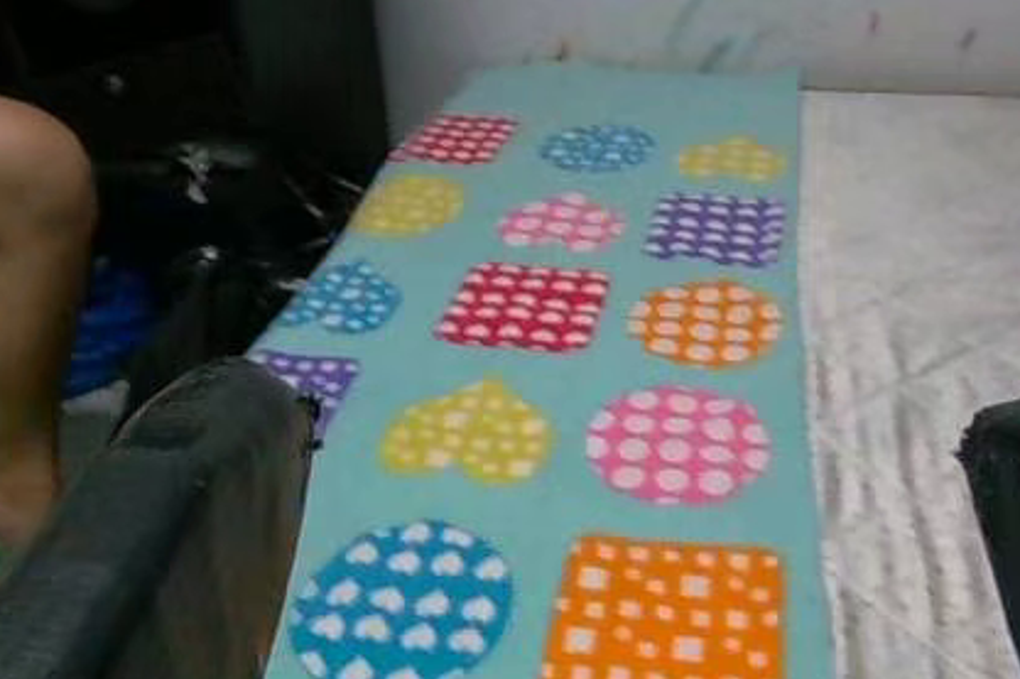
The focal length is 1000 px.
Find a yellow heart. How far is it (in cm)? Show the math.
Position in the image: (481, 430)
Opposite edges: (396, 420), (550, 438)
Span in the image = sqrt((550 - 396)^2 + (438 - 420)^2) = 155 px
Real span ≈ 11.8 cm
Depth = focal length * real span / span in the image = 1000 * 11.8 / 155 = 76.1 cm
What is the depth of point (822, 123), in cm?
121.3
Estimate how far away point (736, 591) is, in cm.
60.5
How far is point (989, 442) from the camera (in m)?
0.102
